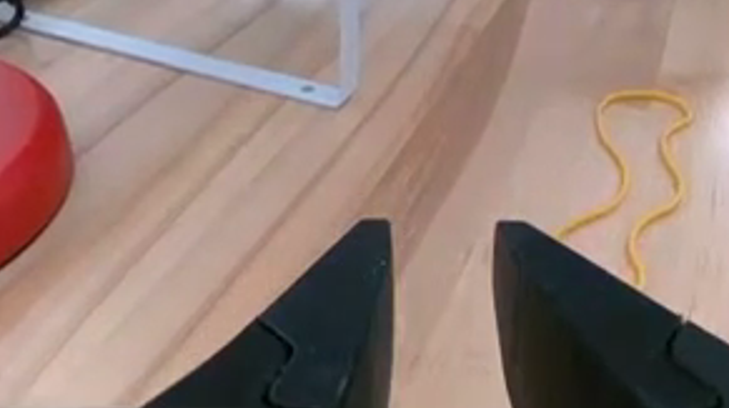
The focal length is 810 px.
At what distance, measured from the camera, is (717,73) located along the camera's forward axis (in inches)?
15.67

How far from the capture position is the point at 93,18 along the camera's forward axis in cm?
43.1

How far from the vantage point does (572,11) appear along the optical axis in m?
0.45

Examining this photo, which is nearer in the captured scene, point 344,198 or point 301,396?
point 301,396

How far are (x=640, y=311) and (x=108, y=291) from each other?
22.7cm

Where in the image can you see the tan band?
(677, 178)

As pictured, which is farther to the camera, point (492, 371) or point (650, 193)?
point (650, 193)

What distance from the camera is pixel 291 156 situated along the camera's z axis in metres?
0.34

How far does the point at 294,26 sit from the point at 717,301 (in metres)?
0.26

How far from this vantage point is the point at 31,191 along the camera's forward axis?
0.947 feet

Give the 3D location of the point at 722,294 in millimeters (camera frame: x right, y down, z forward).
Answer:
(122, 30, 279)

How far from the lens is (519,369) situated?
9.4cm

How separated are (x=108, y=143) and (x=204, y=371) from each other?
0.953ft

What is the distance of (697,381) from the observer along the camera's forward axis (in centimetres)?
6.5

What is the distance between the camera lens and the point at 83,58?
0.40 meters

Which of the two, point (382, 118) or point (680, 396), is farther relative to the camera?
point (382, 118)

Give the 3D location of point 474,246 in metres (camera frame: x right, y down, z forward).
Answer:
(0.040, 0.015, 0.296)

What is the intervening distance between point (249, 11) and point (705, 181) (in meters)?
0.25
